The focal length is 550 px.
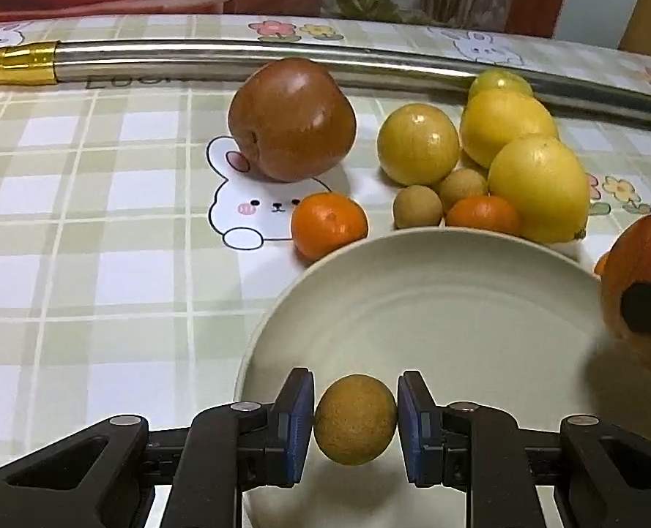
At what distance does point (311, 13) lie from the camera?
2.242 feet

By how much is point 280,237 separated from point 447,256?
8.2 centimetres

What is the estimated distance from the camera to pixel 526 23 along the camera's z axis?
0.754 meters

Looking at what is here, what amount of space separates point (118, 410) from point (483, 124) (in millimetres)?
250

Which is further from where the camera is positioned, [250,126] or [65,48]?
[65,48]

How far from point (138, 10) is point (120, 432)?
65.0cm

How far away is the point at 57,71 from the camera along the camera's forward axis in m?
0.333

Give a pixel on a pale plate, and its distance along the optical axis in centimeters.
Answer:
[480, 314], 24.3 centimeters

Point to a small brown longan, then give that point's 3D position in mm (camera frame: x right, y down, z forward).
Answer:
(356, 429), at (8, 44, 140)

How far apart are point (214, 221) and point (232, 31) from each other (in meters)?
0.246

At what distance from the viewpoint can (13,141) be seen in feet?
0.963

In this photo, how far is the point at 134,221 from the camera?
0.864 feet

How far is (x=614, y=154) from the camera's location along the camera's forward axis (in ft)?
1.272

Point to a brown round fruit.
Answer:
(291, 118)

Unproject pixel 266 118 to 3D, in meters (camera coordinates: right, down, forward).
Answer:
(-0.029, -0.072, 0.266)

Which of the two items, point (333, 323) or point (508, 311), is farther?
point (508, 311)

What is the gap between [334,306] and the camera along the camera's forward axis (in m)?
0.224

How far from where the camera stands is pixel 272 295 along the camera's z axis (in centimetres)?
24.5

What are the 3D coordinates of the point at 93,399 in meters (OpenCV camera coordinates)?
(-0.090, 0.052, 0.195)

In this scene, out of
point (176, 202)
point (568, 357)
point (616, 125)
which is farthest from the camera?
point (616, 125)
